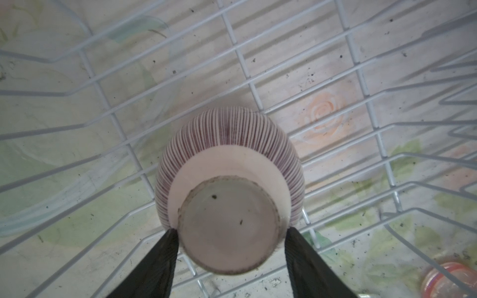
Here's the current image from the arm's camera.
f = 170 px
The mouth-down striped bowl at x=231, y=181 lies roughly 1.4 inches from the fingertips.
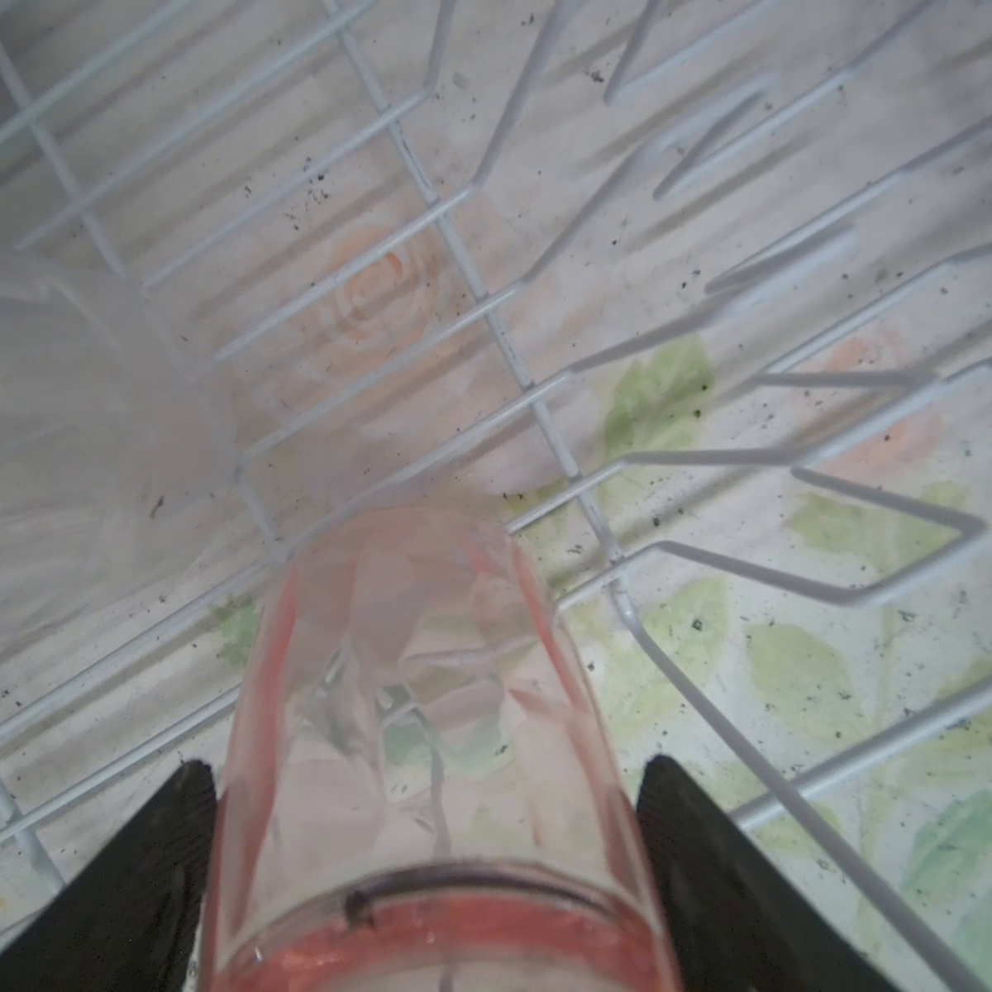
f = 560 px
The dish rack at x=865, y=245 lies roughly 7.4 inches from the fingertips.
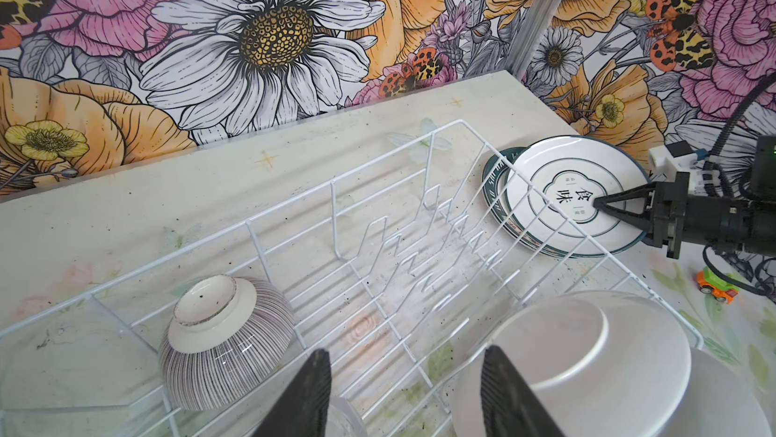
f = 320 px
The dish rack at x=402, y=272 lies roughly 12.2 inches from the fingertips.
